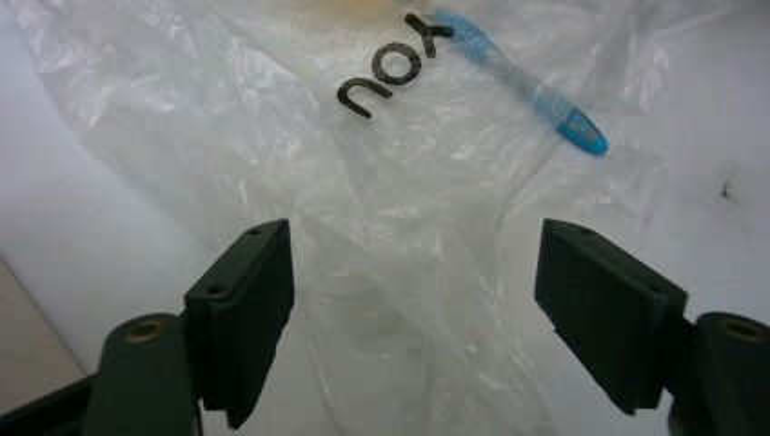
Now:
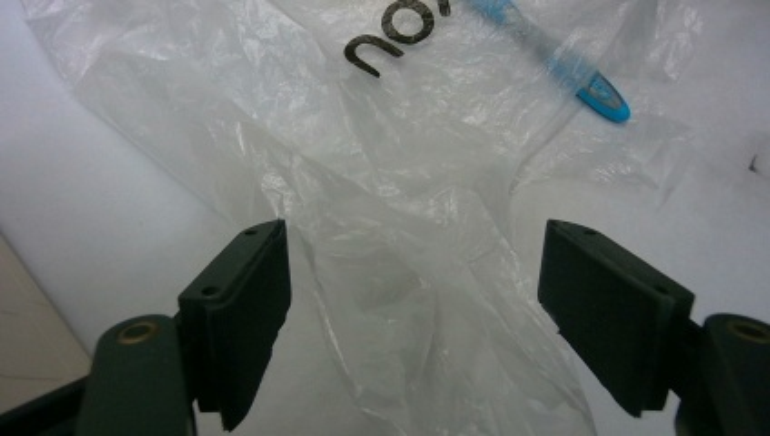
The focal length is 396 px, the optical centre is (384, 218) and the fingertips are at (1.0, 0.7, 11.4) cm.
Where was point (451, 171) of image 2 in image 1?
[439, 208]
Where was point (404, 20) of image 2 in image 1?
[392, 63]
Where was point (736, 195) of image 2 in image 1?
[710, 221]
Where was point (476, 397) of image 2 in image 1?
[472, 424]
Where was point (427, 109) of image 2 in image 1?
[417, 148]
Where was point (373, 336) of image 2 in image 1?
[367, 375]
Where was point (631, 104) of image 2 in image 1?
[608, 137]
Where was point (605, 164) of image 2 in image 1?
[586, 195]
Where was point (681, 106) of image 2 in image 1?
[656, 137]
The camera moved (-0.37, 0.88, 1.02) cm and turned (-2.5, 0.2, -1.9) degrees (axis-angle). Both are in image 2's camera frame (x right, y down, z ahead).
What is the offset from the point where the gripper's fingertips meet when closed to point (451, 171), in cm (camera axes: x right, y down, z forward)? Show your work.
Same point in image 1: (439, 208)
Lens distortion: small
Without the rotation = (439, 208) rotated by (2.5, -0.2, 1.9) degrees = (438, 193)
Shift in y = 193 - 171 = 22 px
Pixels from centre = 193 - 218 = -25 px
Depth = (focal length * move down - pixels from centre * move ahead) / shift = (396 * 0.88 - (-25) * 1.02) / 22 = (348.48 - (-25.5)) / 22 = 373.98 / 22 = 17.0 cm
Right of the camera = (x - centre x) * depth / focal length = (451 - 384) * 17.0 / 396 = 2.9 cm
Down from the camera = (y - centre y) * depth / focal length = (171 - 218) * 17.0 / 396 = -2.0 cm
From the fingertips = (right, down, depth) - fingertips = (2.9, -2.0, 17.0) - (1.0, 0.7, 11.4) = (1.9, -2.7, 5.6) cm
Would the fingertips close on that exact spot? no
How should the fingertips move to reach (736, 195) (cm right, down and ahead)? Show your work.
Same point in image 1: (710, 221)
Lens distortion: small
Without the rotation = (710, 221) rotated by (2.5, -0.2, 1.9) degrees = (708, 214)
Shift in x = 708 - 736 = -28 px
Pixels from centre = 708 - 384 = 324 px
Depth = (focal length * move right - pixels from centre * move ahead) / shift = (396 * (-0.37) - 324 * 1.02) / (-28) = (-146.52 - 330.48) / (-28) = -477 / (-28) = 17.0 cm
Right of the camera ~ 15.3 cm
Down from the camera ~ -1.0 cm
From the fingertips = (right, down, depth) - fingertips = (15.3, -1.0, 17.0) - (1.0, 0.7, 11.4) = (14.3, -1.7, 5.6) cm
Would the fingertips close on that exact spot? no
